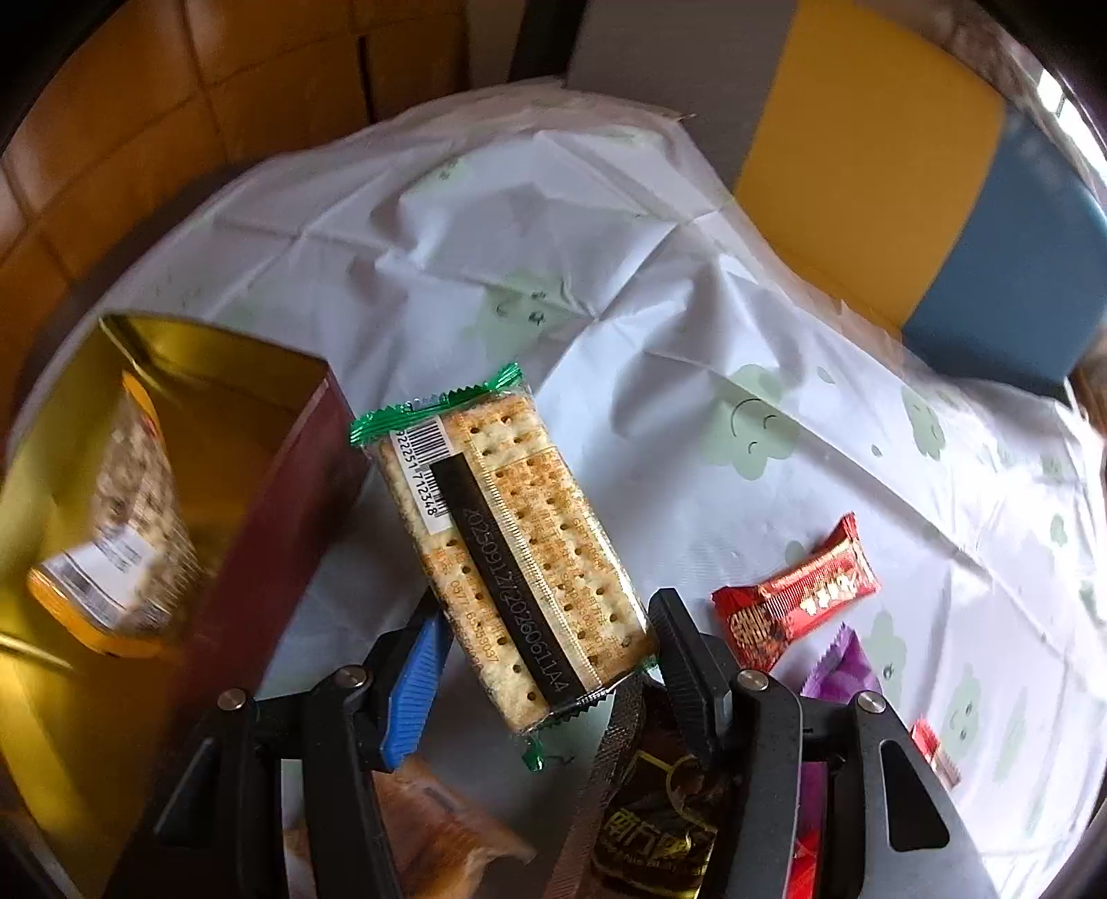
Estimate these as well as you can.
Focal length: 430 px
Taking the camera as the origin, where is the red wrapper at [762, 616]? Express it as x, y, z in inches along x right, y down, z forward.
(2.9, 1.8, 5.1)

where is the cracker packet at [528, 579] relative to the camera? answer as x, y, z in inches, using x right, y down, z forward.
(-0.2, 0.9, 4.0)

